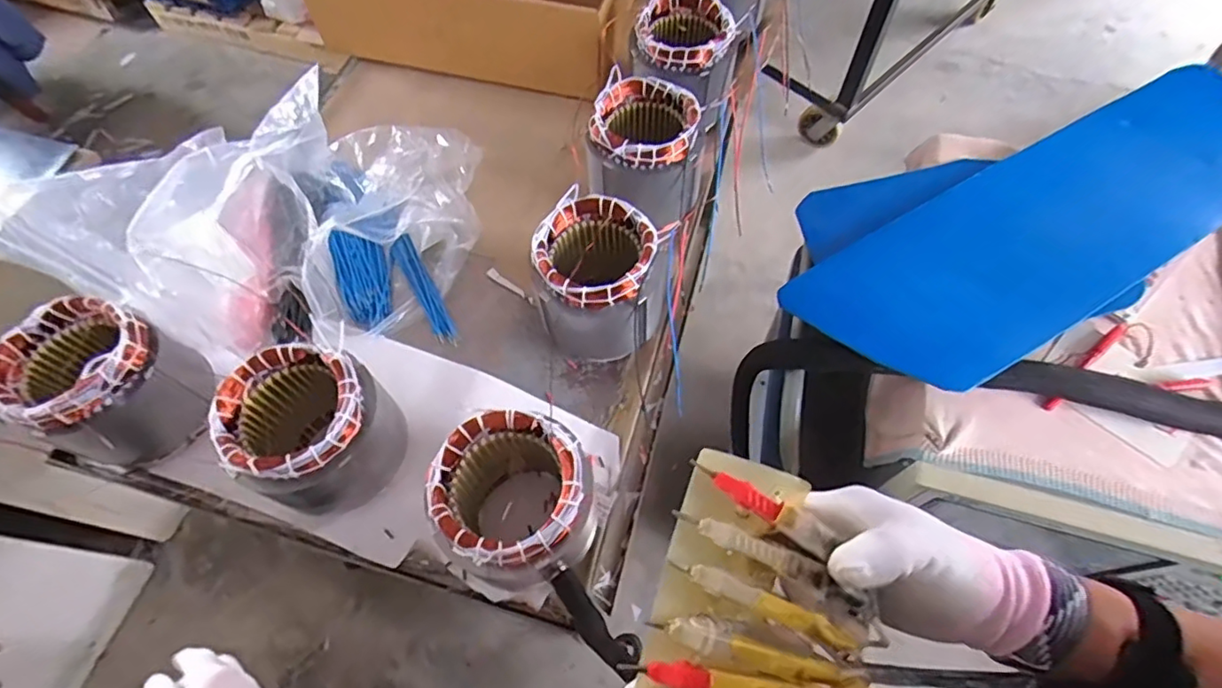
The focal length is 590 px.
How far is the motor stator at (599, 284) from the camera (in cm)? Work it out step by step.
Endpoints: (577, 184), (577, 360)
Real size ≈ 21.5 cm
Size in pixels = 360 - 184 = 176 px
Distance from the camera = focal length × real size / size in pixels = 590 × 21.5 / 176 = 72.1 cm
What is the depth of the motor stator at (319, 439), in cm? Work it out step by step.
Endpoints: (209, 428), (407, 429)
Real size ≈ 20.9 cm
Size in pixels = √((407 - 209)² + (429 - 428)²) = 198 px
Distance from the camera = focal length × real size / size in pixels = 590 × 20.9 / 198 = 62.3 cm
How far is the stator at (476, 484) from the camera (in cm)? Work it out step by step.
Endpoints: (512, 408), (512, 590)
Real size ≈ 18.0 cm
Size in pixels = 590 - 408 = 182 px
Distance from the camera = focal length × real size / size in pixels = 590 × 18.0 / 182 = 58.4 cm
